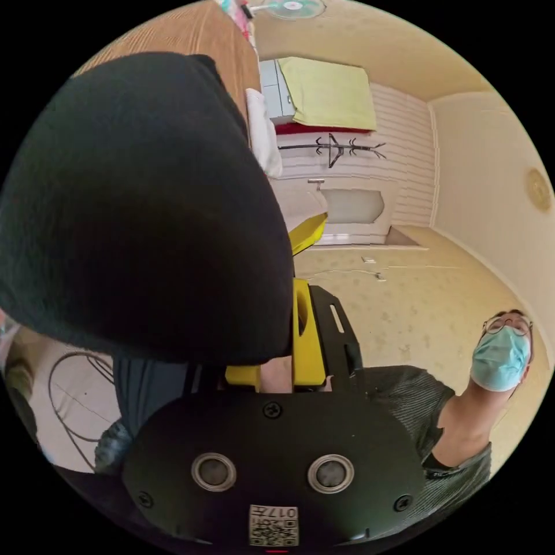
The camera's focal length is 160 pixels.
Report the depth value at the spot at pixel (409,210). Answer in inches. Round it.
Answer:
Approximately 77 in.
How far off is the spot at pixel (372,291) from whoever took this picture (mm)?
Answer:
It's about 994 mm away.
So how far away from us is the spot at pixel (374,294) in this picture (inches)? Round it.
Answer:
It's roughly 38 in from the lens.
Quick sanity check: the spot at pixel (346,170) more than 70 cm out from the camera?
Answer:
yes
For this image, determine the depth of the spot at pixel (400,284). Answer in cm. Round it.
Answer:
The camera is 101 cm from the spot at pixel (400,284).
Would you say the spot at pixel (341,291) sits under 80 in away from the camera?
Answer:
yes
